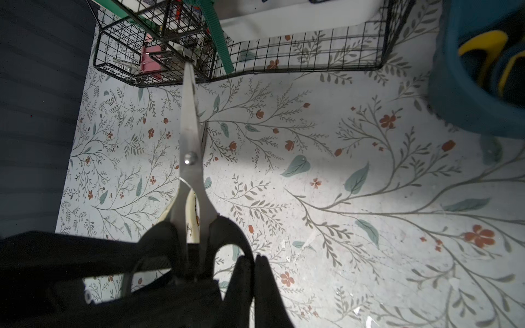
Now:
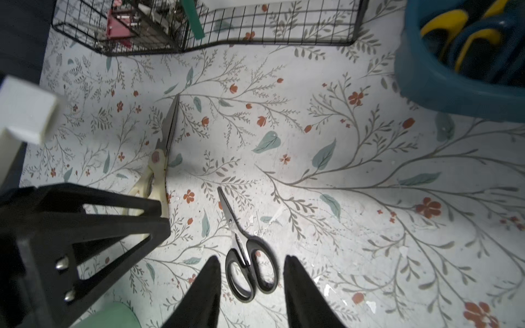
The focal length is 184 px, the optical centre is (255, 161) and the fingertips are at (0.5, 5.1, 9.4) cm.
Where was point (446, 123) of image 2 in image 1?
[491, 145]
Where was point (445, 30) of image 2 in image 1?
[483, 51]
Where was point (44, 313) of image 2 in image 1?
out of view
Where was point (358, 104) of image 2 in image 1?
[391, 126]
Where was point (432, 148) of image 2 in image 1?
[478, 172]
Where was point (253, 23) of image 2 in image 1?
[278, 52]
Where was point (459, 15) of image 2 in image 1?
[498, 36]
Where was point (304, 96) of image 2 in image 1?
[332, 120]
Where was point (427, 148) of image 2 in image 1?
[473, 172]
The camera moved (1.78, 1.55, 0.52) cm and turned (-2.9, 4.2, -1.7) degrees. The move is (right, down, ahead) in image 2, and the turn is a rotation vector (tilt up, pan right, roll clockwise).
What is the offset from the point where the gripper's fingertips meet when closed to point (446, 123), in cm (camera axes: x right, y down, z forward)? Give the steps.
Same point in image 1: (491, 145)
Lens distortion: small, but non-square pixels can throw off triangulation
Estimated depth ≈ 15.2 cm
Right of the camera ≈ 15.8 cm
Down from the camera ≈ -2.9 cm
From the fingertips = (right, down, depth) − fingertips = (15.8, -2.9, 15.2) − (0.5, 5.1, 9.4) = (15.3, -8.0, 5.8) cm
Between the fingers? no
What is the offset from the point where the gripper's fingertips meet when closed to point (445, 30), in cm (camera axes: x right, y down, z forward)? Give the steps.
Same point in image 1: (483, 51)
Lens distortion: small
With the camera's turn undone = (483, 51) rotated by (2.9, -4.2, 1.7) degrees = (460, 54)
Disparity in y = 54 − 30 = 24 px
Pixels from centre = 54 − 161 = -107 px
Depth = (focal length × move down − pixels from centre × move ahead) / disparity = (184 × 1.55 − (-107) × 0.52) / 24 = (285.2 − (-55.64)) / 24 = 340.84 / 24 = 14.2 cm
Right of the camera ≈ 14.8 cm
Down from the camera ≈ -9.4 cm
From the fingertips = (right, down, depth) − fingertips = (14.8, -9.4, 14.2) − (0.5, 5.1, 9.4) = (14.3, -14.5, 4.8) cm
Between the fingers? no
